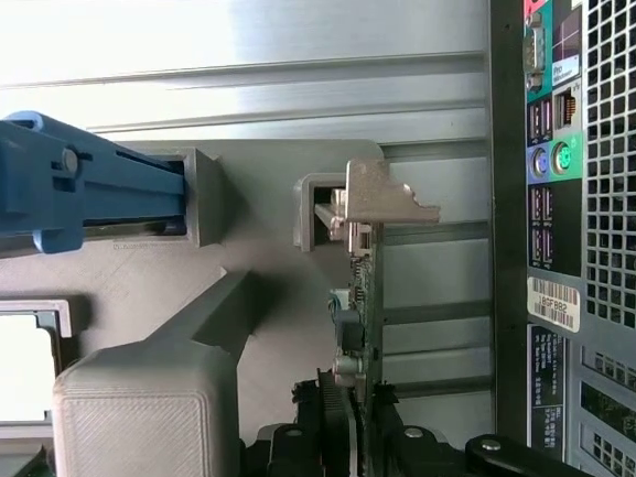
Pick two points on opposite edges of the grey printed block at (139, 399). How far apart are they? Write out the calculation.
Physical size ≈ 3.0 cm
Edges: (54, 399), (237, 399)
Size in the image = 237 − 54 = 183 px
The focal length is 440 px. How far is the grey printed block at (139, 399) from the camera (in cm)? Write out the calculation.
Distance = focal length × physical size / size in the image = 440 × 3.0 / 183 = 7.2 cm
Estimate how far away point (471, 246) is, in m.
0.212
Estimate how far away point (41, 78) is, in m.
0.197
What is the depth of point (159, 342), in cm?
9.0
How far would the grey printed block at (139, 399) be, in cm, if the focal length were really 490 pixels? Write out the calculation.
Distance = focal length × physical size / size in the image = 490 × 3.0 / 183 = 8.0 cm
